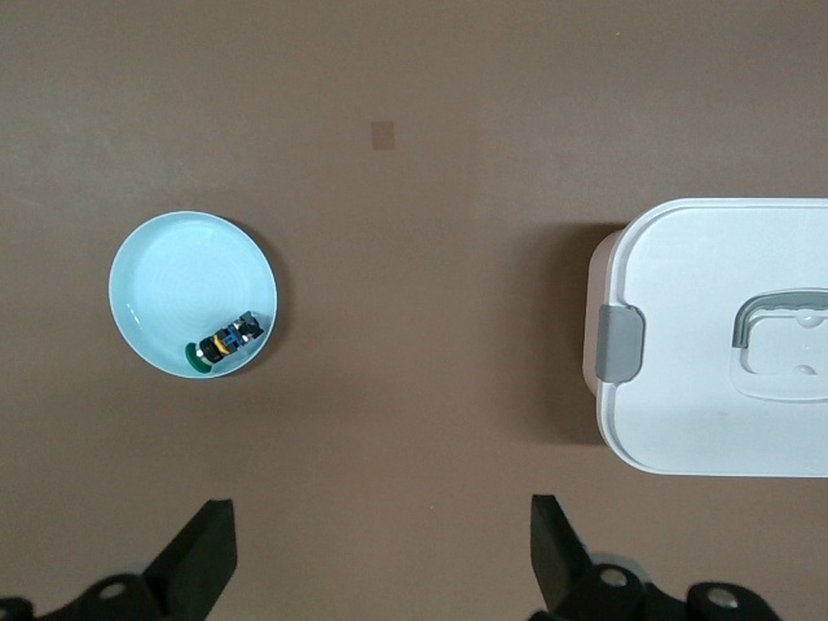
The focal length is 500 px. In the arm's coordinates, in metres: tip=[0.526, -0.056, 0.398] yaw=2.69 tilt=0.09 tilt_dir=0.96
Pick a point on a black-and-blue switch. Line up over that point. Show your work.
Black-and-blue switch: pixel (227, 343)
Where the gripper would land: (414, 306)
Gap right in the picture ≈ -0.200 m
Gap up in the picture ≈ -0.030 m
Picture right, in the arm's axes = (cos(yaw), sin(yaw)) = (cos(2.69), sin(2.69)) = (-0.900, 0.436)
Picture up, in the arm's axes = (-sin(yaw), cos(yaw)) = (-0.436, -0.900)
Move = gap right · picture right + gap up · picture up = -0.200 · (-0.900, 0.436) + (-0.030) · (-0.436, -0.900) = (0.193, -0.060) m
New position = tip + move = (0.526, -0.056) + (0.193, -0.060) = (0.719, -0.116) m
Distance to move = √(0.193² + (-0.060)²) = 0.202 m
Lined up already (within 0.02 m)? 0.202 ≥ 0.02, so no
